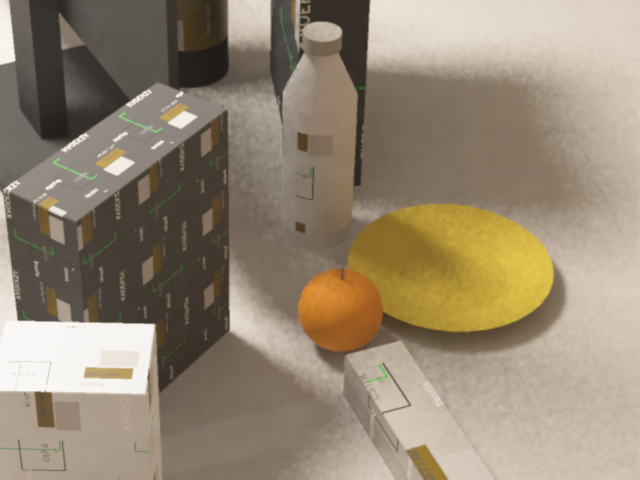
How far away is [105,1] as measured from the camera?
4.052 ft

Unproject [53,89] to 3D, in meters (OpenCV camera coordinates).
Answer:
(-0.229, -0.129, 1.387)

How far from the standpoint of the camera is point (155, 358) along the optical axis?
992mm

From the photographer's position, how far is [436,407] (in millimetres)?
1110

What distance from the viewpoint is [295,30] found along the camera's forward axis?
51.50 inches

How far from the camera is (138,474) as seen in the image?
3.196ft

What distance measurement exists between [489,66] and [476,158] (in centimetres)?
15.9

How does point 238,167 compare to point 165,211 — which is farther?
point 238,167

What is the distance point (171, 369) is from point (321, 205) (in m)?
0.198

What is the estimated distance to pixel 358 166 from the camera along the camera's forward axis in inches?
53.99

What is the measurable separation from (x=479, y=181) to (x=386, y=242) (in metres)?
0.134

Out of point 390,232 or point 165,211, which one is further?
point 390,232

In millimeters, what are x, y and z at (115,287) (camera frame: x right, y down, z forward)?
(-135, 31, 1067)

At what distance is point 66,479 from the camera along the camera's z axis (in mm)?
977

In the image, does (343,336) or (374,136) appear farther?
(374,136)

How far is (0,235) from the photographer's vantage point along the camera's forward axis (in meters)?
1.316

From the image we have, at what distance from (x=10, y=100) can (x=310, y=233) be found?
0.336 meters
